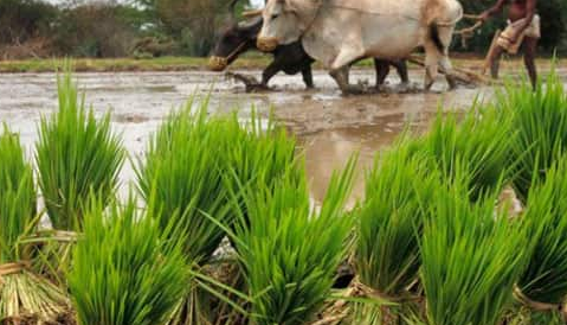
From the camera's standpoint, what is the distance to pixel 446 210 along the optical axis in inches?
54.7

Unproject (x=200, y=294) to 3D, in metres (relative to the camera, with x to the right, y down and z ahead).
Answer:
(-0.19, 0.30, 1.57)

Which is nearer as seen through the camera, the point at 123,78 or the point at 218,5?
the point at 123,78

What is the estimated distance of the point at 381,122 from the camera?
518 cm

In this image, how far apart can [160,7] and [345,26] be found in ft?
43.7

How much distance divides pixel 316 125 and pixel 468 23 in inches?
648

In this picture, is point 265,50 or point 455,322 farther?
point 265,50

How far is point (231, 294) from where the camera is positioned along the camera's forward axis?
64.5 inches

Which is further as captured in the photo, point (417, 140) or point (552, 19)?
point (552, 19)

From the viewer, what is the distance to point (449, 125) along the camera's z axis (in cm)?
187

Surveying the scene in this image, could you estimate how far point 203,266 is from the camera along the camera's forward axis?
160 centimetres

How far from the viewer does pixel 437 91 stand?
8353 millimetres

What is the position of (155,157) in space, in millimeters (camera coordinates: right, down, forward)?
(-304, -13, 1646)

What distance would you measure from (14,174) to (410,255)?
36.3 inches

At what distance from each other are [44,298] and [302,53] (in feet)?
21.5

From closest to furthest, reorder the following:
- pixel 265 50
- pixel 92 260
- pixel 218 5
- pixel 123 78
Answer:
1. pixel 92 260
2. pixel 265 50
3. pixel 123 78
4. pixel 218 5

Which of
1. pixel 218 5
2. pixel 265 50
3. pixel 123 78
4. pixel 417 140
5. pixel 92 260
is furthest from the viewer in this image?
pixel 218 5

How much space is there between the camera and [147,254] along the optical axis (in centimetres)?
119

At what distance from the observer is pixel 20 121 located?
506 centimetres

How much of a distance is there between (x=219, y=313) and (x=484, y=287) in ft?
2.05

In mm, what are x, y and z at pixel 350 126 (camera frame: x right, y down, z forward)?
(473, -253, 4955)

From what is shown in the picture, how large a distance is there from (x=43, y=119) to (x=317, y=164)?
193 centimetres

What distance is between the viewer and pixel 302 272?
4.00 feet
